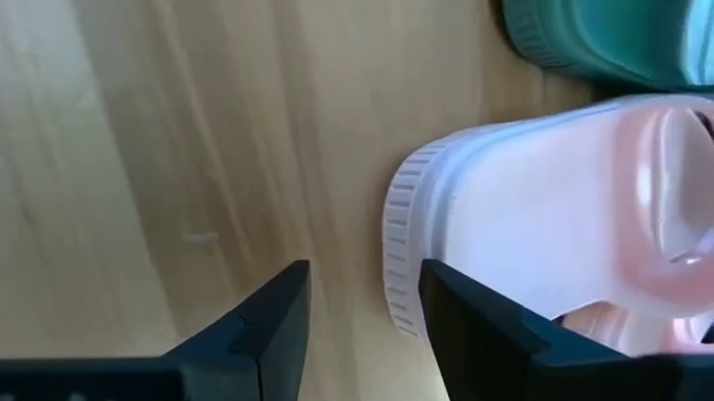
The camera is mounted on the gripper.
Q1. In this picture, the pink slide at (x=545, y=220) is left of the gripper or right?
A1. Pretty sure it's right.

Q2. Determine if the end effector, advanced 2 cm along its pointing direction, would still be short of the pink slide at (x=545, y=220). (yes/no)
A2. yes

